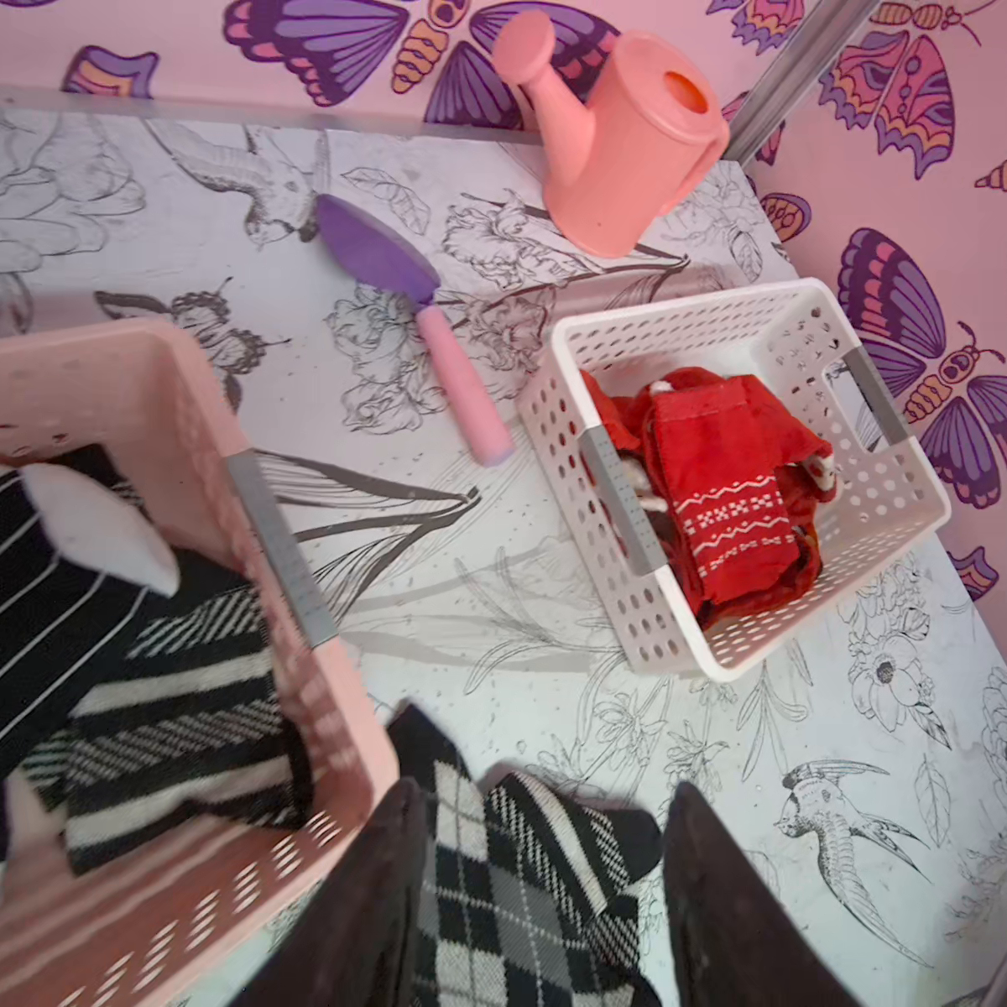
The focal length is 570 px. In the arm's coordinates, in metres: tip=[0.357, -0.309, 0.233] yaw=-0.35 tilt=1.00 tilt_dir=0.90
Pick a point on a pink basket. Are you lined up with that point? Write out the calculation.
Pink basket: pixel (102, 938)
Going straight down, the gripper lands at: (349, 798)
Gap right in the image ~ -0.086 m
Gap up in the image ~ -0.045 m
Image right, in the arm's axes = (cos(yaw), sin(yaw)) = (cos(-0.35), sin(-0.35)) = (0.939, -0.343)
Image up, in the arm's axes = (-sin(yaw), cos(yaw)) = (0.343, 0.939)
Move = gap right * image right + gap up * image up = -0.086 * (0.939, -0.343) + (-0.045) * (0.343, 0.939) = (-0.096, -0.013) m
New position = tip + move = (0.357, -0.309) + (-0.096, -0.013) = (0.261, -0.322) m
Distance to move = sqrt((-0.096)**2 + (-0.013)**2) = 0.097 m
Lined up (within 0.02 m)? 0.097 >= 0.02, so no
